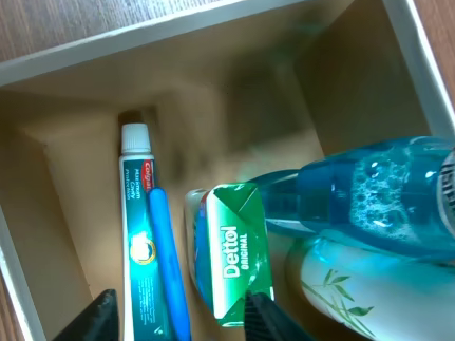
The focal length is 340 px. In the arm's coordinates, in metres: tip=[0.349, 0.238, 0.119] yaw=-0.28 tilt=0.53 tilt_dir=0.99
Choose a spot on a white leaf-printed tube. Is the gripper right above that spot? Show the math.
White leaf-printed tube: at (385, 299)
Going straight down, the gripper lands at: (159, 253)
Gap right in the picture ~ 0.078 m
Gap up in the picture ~ -0.006 m
Picture right, in the arm's axes = (cos(yaw), sin(yaw)) = (cos(-0.28), sin(-0.28)) = (0.961, -0.276)
Picture up, in the arm's axes = (-sin(yaw), cos(yaw)) = (0.276, 0.961)
Move = gap right * picture right + gap up * picture up = 0.078 * (0.961, -0.276) + (-0.006) * (0.276, 0.961) = (0.073, -0.027) m
Target = tip + move = (0.349, 0.238) + (0.073, -0.027) = (0.422, 0.211) m
Distance to move = sqrt(0.073**2 + (-0.027)**2) = 0.078 m
Lined up (within 0.02 m)? 0.078 >= 0.02, so no
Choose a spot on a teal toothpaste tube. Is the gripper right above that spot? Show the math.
Teal toothpaste tube: at (135, 246)
Going straight down, the gripper lands at: (159, 253)
Gap right in the picture ~ -0.014 m
Gap up in the picture ~ 0.004 m
Picture right, in the arm's axes = (cos(yaw), sin(yaw)) = (cos(-0.28), sin(-0.28)) = (0.961, -0.276)
Picture up, in the arm's axes = (-sin(yaw), cos(yaw)) = (0.276, 0.961)
Move = gap right * picture right + gap up * picture up = -0.014 * (0.961, -0.276) + 0.004 * (0.276, 0.961) = (-0.012, 0.008) m
Target = tip + move = (0.349, 0.238) + (-0.012, 0.008) = (0.337, 0.246) m
Distance to move = sqrt((-0.012)**2 + 0.008**2) = 0.014 m
Lined up (within 0.02 m)? 0.014 < 0.02, so yes
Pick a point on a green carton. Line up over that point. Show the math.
Green carton: at (238, 251)
Going straight down, the gripper lands at: (159, 253)
Gap right in the picture ~ 0.026 m
Gap up in the picture ~ 0.011 m
Picture right, in the arm's axes = (cos(yaw), sin(yaw)) = (cos(-0.28), sin(-0.28)) = (0.961, -0.276)
Picture up, in the arm's axes = (-sin(yaw), cos(yaw)) = (0.276, 0.961)
Move = gap right * picture right + gap up * picture up = 0.026 * (0.961, -0.276) + 0.011 * (0.276, 0.961) = (0.028, 0.003) m
Target = tip + move = (0.349, 0.238) + (0.028, 0.003) = (0.377, 0.241) m
Distance to move = sqrt(0.028**2 + 0.003**2) = 0.028 m
Already lined up (within 0.02 m)? 0.028 >= 0.02, so no
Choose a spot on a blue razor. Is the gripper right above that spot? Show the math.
Blue razor: at (168, 272)
Going straight down, the gripper lands at: (159, 253)
Gap right in the picture ~ 0.006 m
Gap up in the picture ~ -0.011 m
Picture right, in the arm's axes = (cos(yaw), sin(yaw)) = (cos(-0.28), sin(-0.28)) = (0.961, -0.276)
Picture up, in the arm's axes = (-sin(yaw), cos(yaw)) = (0.276, 0.961)
Move = gap right * picture right + gap up * picture up = 0.006 * (0.961, -0.276) + (-0.011) * (0.276, 0.961) = (0.003, -0.012) m
Target = tip + move = (0.349, 0.238) + (0.003, -0.012) = (0.352, 0.226) m
Distance to move = sqrt(0.003**2 + (-0.012)**2) = 0.012 m
Lined up (within 0.02 m)? 0.012 < 0.02, so yes
